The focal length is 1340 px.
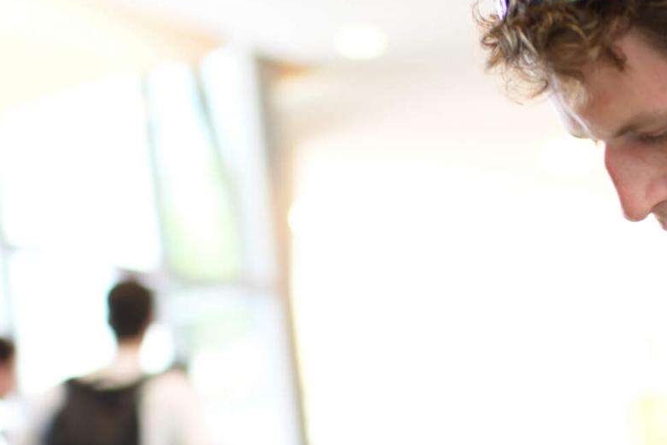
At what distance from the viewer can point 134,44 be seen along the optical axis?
282 inches

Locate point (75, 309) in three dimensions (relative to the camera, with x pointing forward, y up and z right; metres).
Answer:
(6.73, -0.43, -1.24)

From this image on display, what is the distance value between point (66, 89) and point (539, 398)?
221 inches

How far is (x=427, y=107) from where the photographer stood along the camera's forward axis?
7.28m

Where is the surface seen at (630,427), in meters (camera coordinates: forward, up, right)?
(11.47, -1.79, 2.59)

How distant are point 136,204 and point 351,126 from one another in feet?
4.18

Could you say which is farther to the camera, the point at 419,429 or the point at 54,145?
the point at 419,429

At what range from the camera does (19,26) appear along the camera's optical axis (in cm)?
666

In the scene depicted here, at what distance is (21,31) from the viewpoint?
667cm

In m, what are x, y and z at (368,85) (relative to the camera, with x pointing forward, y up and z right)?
(7.10, 0.71, 0.19)

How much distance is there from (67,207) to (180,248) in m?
0.74

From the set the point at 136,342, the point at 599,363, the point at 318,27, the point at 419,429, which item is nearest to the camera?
the point at 136,342

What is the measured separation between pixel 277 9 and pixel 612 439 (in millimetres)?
6424

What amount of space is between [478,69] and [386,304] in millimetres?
2677

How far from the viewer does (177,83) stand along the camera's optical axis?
740 centimetres

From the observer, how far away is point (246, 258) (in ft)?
24.5

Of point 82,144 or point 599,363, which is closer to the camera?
point 82,144

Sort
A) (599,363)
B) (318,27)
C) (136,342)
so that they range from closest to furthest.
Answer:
1. (136,342)
2. (318,27)
3. (599,363)

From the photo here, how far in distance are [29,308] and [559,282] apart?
548cm

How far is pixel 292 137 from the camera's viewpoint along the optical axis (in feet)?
25.1

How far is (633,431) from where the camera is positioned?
37.7ft

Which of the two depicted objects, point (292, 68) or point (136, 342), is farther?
point (292, 68)

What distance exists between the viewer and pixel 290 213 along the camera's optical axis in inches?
300
